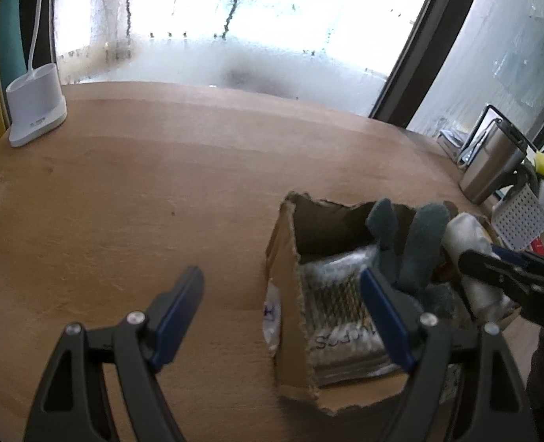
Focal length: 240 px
The cloth at x=466, y=236 has a depth from the camera of 14 cm.
Seen from the camera, the glove at x=419, y=240 lies at a depth of 16 cm.
The estimated depth of the spot at x=180, y=153 from the camera is 24 cm.
